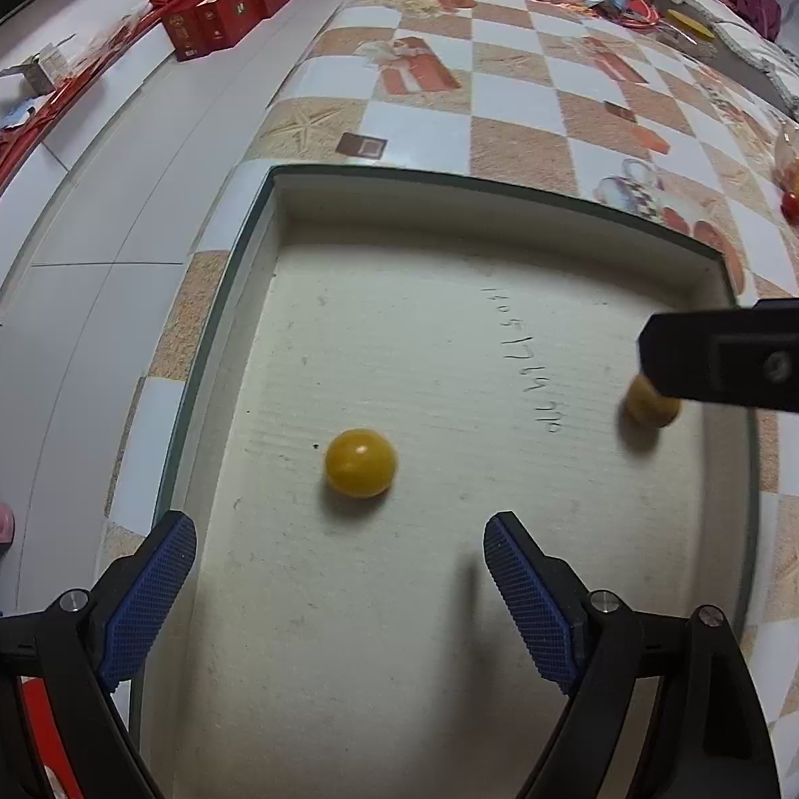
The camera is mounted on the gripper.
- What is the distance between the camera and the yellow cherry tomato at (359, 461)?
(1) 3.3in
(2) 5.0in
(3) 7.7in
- 2
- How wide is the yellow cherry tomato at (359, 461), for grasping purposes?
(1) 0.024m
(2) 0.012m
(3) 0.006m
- 1
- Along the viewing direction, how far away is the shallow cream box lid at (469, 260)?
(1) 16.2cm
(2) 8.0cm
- 1
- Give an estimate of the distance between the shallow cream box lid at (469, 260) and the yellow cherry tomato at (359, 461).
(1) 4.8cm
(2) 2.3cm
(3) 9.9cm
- 3
